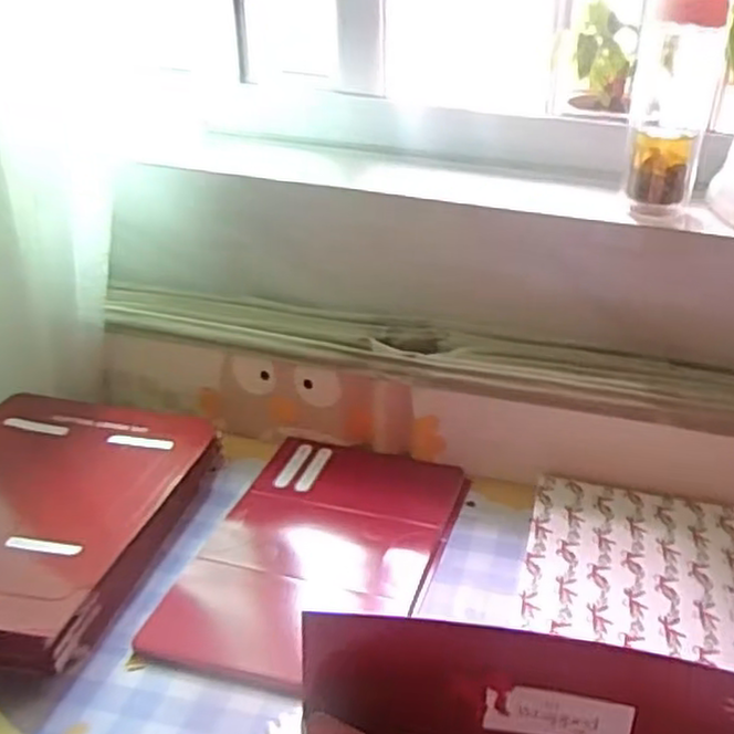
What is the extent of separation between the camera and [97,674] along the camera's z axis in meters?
0.550

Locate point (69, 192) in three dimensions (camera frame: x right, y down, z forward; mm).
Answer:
(-244, -144, 715)

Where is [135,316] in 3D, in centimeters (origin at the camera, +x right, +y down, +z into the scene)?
(-21.4, -4.4, 79.7)

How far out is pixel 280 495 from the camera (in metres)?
0.700

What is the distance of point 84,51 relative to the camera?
2.446ft

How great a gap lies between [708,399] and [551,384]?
13.7 centimetres

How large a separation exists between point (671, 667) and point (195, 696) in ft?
1.219

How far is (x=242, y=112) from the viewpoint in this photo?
35.44 inches

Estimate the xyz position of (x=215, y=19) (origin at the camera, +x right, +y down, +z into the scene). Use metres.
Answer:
(-0.145, -0.353, 0.851)

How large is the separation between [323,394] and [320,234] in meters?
0.223

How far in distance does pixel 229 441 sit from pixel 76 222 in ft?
0.779

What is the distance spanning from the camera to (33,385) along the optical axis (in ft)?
2.631

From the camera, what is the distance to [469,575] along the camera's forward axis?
62.4cm

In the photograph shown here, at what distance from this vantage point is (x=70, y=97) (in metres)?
0.741

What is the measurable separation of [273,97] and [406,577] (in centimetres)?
56.6

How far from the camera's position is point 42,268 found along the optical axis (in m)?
0.748

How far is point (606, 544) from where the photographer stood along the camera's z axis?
0.612 metres

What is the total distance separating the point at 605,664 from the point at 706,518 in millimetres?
419
